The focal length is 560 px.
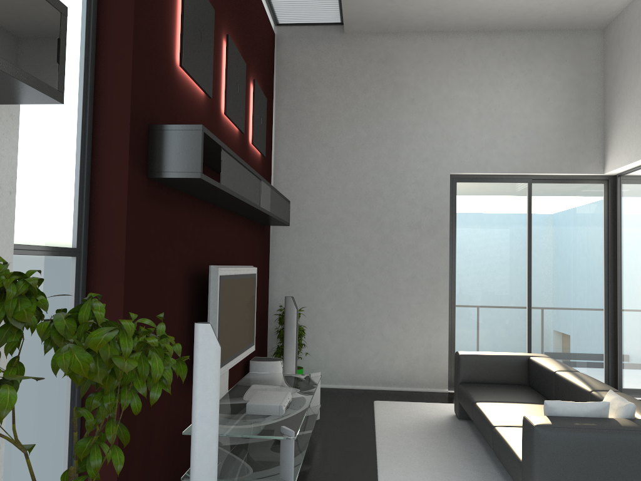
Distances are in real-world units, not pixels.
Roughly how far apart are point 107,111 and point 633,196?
19.2 ft

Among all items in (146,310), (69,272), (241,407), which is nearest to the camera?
(69,272)

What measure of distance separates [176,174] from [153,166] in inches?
5.5

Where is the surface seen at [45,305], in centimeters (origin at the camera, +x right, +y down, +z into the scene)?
(-63, 15, 127)

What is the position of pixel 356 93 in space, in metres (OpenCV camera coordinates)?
(0.46, -1.87, 7.07)

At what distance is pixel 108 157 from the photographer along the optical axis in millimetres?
2865

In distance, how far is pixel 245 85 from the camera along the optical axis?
17.3 feet

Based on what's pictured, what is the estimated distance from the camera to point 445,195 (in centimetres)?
692

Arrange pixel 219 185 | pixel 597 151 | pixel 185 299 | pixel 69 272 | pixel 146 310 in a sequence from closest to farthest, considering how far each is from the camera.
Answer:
pixel 69 272
pixel 146 310
pixel 219 185
pixel 185 299
pixel 597 151

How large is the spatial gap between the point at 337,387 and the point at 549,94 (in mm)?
4488

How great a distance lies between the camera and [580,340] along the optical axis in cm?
683

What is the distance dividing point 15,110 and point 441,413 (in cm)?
501

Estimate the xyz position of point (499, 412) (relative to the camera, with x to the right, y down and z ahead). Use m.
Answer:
(1.41, 1.35, 4.35)

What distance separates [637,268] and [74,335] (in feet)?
21.3

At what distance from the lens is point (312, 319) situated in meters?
6.98

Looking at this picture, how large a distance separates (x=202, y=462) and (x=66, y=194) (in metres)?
1.64

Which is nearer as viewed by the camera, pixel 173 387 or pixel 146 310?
pixel 146 310

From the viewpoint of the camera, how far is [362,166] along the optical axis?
23.0 feet

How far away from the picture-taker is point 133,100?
290cm

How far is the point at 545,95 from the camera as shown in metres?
6.88

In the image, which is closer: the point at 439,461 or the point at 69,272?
the point at 69,272

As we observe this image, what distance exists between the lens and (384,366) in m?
6.88

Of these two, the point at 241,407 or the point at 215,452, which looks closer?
the point at 215,452
